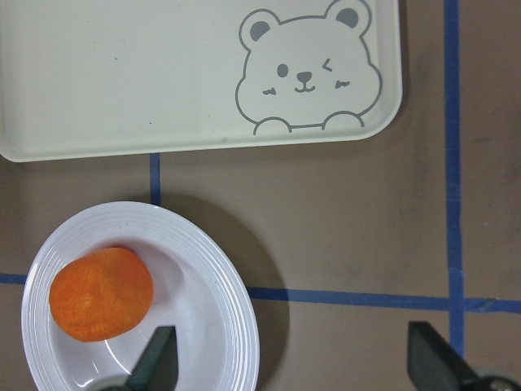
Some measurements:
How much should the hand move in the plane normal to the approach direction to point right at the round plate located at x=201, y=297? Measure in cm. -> 6.3 to the left, then 4.0 down
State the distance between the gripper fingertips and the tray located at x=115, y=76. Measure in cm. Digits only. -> 27.9
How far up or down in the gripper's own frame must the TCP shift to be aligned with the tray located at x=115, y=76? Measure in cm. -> 14.7 up
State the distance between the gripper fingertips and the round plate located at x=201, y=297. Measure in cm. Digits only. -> 16.7
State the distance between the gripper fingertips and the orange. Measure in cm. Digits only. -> 17.2
